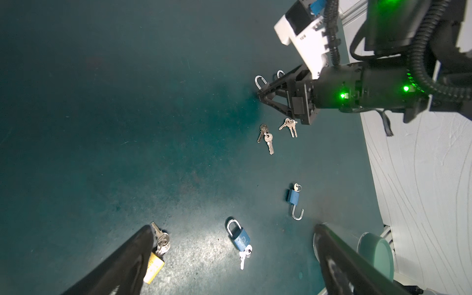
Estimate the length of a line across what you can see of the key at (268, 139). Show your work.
Real size ≈ 3.9 cm
Edge pixels: (268, 132), (269, 152)
Apparent size = √((269 - 268)² + (152 - 132)²) = 20 px
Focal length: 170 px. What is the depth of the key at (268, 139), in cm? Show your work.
Depth = focal length · real size / apparent size = 170 · 3.9 / 20 = 33.1 cm
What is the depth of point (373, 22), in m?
0.173
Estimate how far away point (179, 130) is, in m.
0.246
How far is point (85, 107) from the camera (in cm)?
19.3
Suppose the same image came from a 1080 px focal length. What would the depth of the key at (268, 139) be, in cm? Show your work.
Depth = focal length · real size / apparent size = 1080 · 3.9 / 20 = 210.6 cm
